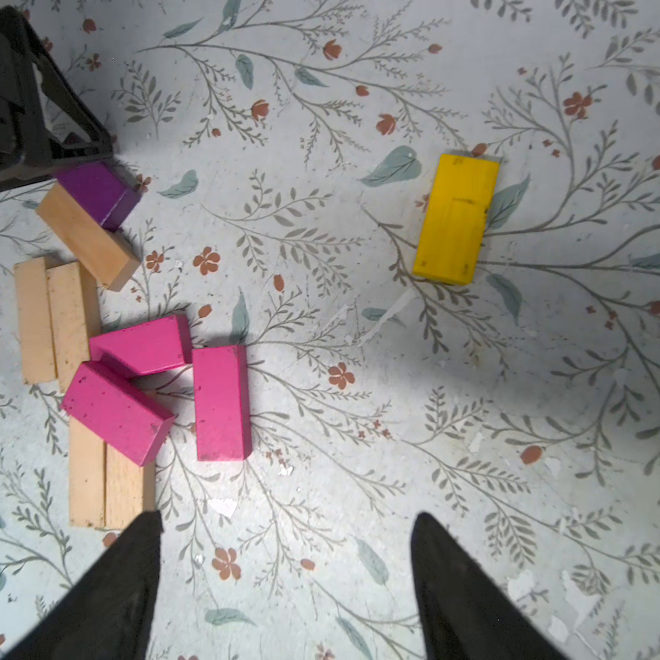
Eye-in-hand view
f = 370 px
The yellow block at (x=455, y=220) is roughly 3.0 cm across.
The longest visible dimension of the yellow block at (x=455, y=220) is 6.2 cm.
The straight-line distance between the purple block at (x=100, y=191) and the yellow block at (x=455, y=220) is 21.2 cm.
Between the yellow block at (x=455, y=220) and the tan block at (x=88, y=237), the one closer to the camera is the yellow block.
